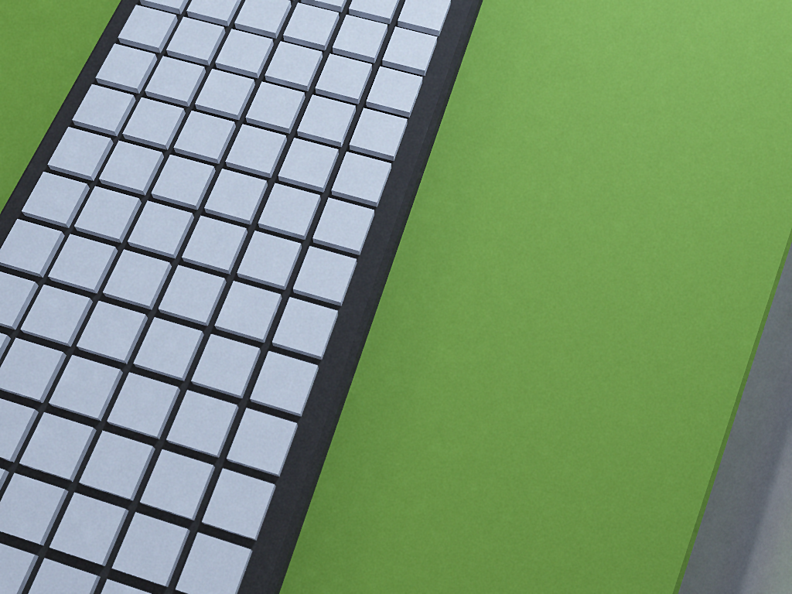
The distance from the camera to point [441, 516] is twenty-six centimetres.
The distance from the camera to point [305, 415] is twenty-six centimetres.
The distance from the camera to point [332, 544] is twenty-six centimetres.
